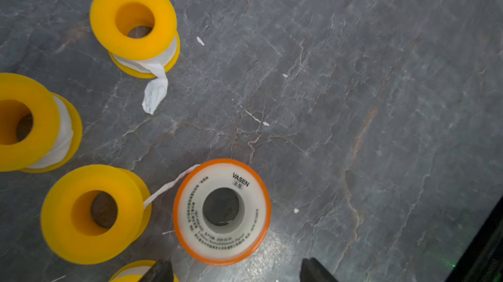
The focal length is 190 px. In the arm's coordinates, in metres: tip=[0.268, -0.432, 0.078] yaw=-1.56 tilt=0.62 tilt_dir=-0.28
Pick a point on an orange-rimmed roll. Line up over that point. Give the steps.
Orange-rimmed roll: pixel (221, 212)
Spot straight below the gripper: (223, 240)
Offset right in the image ≈ 0.001 m
Offset up in the image ≈ 0.015 m
Image right, in the arm's axes = (cos(yaw), sin(yaw)) = (cos(-1.56), sin(-1.56)) = (0.011, -1.000)
Image up, in the arm's axes = (-sin(yaw), cos(yaw)) = (1.000, 0.011)
Move = offset right × image right + offset up × image up = 0.001 × (0.011, -1.000) + 0.015 × (1.000, 0.011) = (0.015, -0.001) m
New position = tip + move = (0.268, -0.432) + (0.015, -0.001) = (0.283, -0.433) m
Distance to move = √(0.015² + (-0.001)²) = 0.015 m
Lined up before the move (within 0.02 m)? 0.015 < 0.02, so yes
